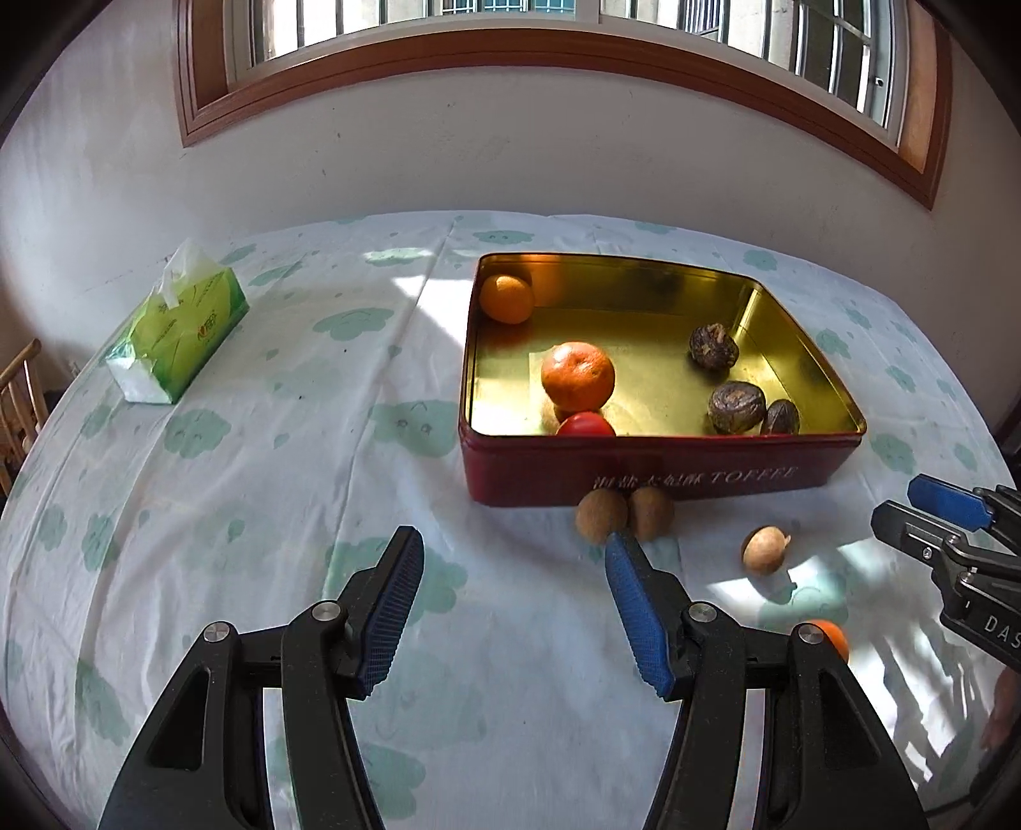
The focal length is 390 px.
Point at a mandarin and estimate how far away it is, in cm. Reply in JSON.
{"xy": [579, 376], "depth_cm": 20.6}
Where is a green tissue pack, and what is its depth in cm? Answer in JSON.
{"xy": [196, 304], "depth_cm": 24.5}
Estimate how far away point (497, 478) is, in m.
0.172
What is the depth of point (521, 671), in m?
0.139
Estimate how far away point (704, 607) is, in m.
0.074
